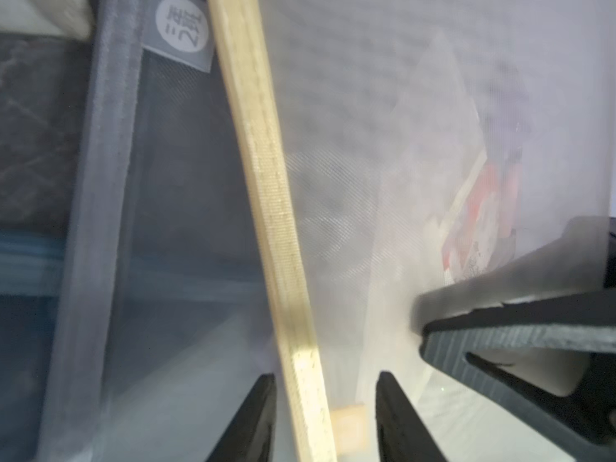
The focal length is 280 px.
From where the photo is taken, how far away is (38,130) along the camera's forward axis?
85mm

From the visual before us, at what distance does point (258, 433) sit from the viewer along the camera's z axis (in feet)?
0.237

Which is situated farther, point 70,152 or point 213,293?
point 213,293

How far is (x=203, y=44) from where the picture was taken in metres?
0.102

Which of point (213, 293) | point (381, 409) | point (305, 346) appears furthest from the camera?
point (213, 293)

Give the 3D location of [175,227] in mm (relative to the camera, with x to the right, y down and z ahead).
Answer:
(-53, -1, 114)

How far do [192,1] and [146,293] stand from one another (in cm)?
10.0

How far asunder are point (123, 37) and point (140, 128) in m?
0.025

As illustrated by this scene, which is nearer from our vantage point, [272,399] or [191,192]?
[272,399]

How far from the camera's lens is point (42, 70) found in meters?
0.083

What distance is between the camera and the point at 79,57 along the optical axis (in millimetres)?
88

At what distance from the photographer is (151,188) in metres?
0.106

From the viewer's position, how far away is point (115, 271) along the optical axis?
10.4 cm

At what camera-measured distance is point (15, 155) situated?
83 millimetres

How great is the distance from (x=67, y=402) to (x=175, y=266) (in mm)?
52

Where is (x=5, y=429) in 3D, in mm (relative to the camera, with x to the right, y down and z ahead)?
(-96, 59, 93)

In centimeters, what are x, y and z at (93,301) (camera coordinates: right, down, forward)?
(-7.2, 2.2, 9.7)

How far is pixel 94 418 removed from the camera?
10.3cm

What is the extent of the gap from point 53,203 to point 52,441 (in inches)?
2.85

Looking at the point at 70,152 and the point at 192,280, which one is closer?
the point at 70,152

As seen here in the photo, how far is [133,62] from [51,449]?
121 mm

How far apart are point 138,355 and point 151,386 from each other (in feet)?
0.048

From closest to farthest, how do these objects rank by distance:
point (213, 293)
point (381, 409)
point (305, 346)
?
point (381, 409), point (305, 346), point (213, 293)
